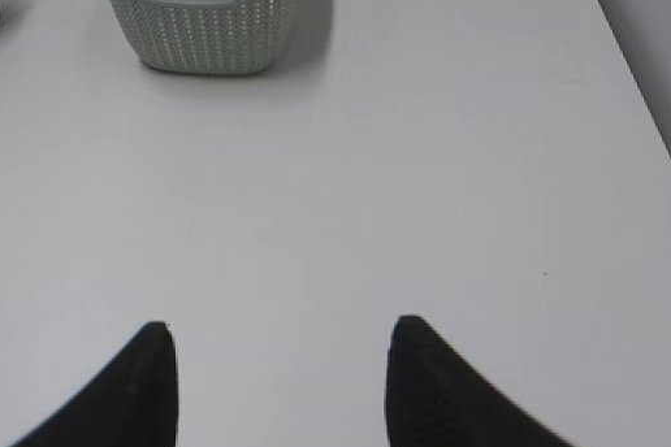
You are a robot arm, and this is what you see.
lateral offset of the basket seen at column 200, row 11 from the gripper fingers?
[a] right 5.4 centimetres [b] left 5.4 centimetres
[b] left 5.4 centimetres
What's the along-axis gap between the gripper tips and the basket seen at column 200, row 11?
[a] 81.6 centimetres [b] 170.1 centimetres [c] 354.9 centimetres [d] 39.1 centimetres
[d] 39.1 centimetres
